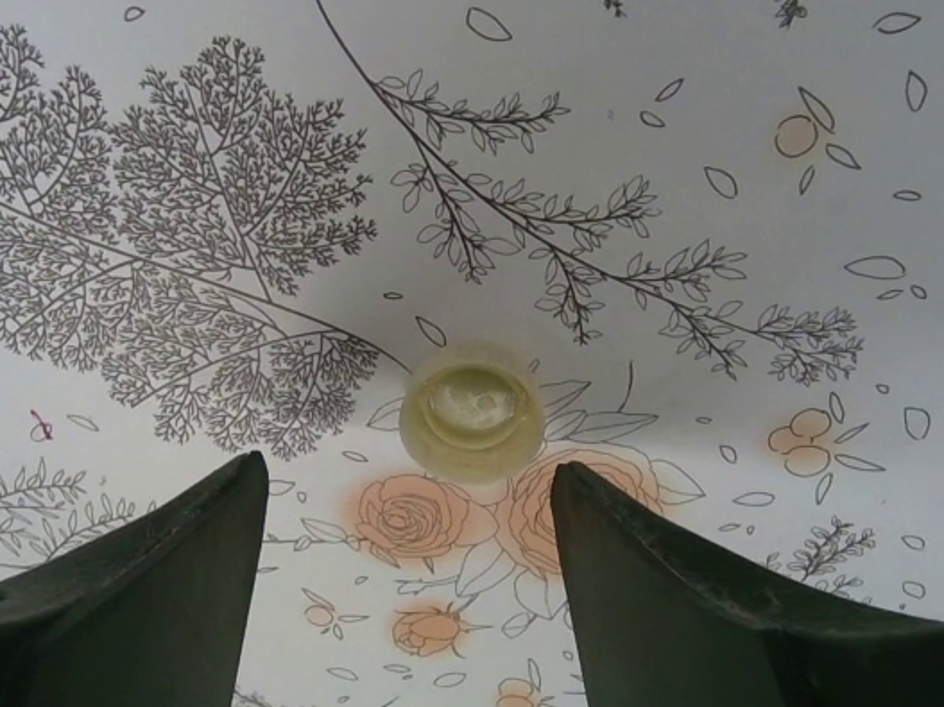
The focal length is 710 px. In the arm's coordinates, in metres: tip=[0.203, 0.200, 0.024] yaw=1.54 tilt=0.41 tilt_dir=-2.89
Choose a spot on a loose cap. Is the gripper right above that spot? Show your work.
Loose cap: at (470, 410)
Where the gripper would land: (415, 435)
Gap right in the picture ≈ 0.013 m
Gap up in the picture ≈ 0.007 m
Picture right, in the arm's axes = (cos(yaw), sin(yaw)) = (cos(1.54), sin(1.54)) = (0.031, 1.000)
Picture up, in the arm's axes = (-sin(yaw), cos(yaw)) = (-1.000, 0.031)
Move = gap right × picture right + gap up × picture up = 0.013 × (0.031, 1.000) + 0.007 × (-1.000, 0.031) = (-0.007, 0.013) m
Goal = tip + move = (0.203, 0.200) + (-0.007, 0.013) = (0.196, 0.213) m
Distance to move = √((-0.007)² + 0.013²) = 0.015 m
Lined up (within 0.02 m)? 0.015 < 0.02, so yes
